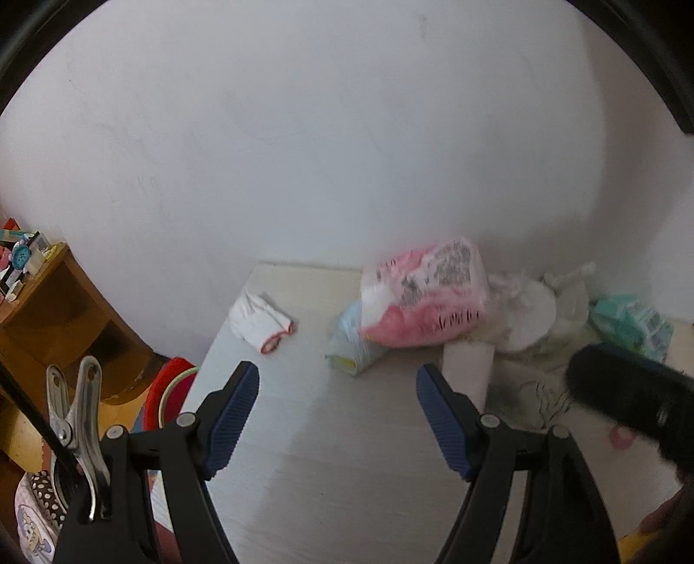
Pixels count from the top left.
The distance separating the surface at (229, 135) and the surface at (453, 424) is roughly 335 mm.
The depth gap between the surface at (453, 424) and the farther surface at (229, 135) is 177 mm.
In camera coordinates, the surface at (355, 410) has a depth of 245 mm.
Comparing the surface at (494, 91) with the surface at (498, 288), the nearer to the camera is the surface at (494, 91).
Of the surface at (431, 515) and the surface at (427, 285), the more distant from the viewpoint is the surface at (427, 285).
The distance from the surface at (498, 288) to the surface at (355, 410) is 220 mm.
